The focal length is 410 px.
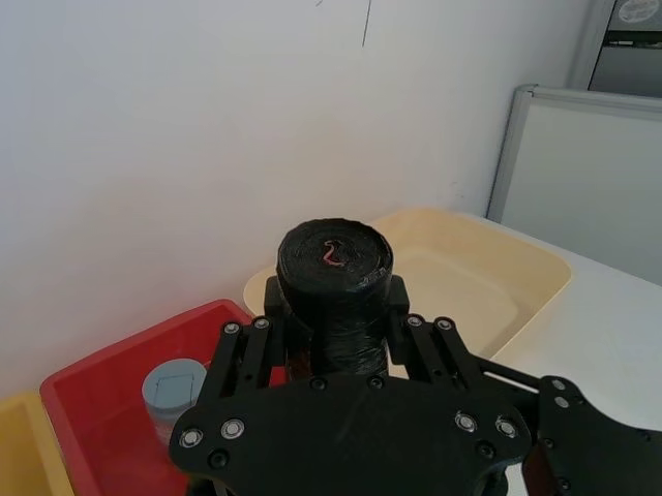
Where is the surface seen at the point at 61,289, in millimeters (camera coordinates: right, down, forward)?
(-249, 38, 373)

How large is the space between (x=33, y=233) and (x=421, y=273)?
1.635 ft

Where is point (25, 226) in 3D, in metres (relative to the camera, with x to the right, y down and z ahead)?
(-0.253, -0.019, 0.334)

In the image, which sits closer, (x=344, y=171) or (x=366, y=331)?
(x=366, y=331)

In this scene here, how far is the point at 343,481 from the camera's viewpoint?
8.9 centimetres

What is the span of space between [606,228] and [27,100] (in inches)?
39.37

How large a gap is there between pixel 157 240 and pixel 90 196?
8.0 centimetres

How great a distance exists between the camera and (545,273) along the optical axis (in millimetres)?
571

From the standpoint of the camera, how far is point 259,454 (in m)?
0.096

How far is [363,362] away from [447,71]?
0.632 m

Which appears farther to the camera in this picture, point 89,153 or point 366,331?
point 89,153

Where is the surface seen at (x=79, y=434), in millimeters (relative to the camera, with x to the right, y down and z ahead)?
(-228, 169, 366)

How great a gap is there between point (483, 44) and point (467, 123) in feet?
0.446

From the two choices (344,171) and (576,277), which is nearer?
(344,171)

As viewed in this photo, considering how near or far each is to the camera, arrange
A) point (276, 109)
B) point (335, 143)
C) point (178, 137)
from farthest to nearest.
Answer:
point (335, 143)
point (276, 109)
point (178, 137)

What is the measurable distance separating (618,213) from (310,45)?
75.1cm

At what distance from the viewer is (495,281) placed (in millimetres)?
624

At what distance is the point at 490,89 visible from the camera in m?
0.787

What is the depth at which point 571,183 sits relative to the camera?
2.889 ft

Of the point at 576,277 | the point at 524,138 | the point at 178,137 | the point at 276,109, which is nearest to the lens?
the point at 178,137

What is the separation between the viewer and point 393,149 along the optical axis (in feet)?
2.115

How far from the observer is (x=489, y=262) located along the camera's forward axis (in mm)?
629

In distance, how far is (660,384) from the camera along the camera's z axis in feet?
1.554
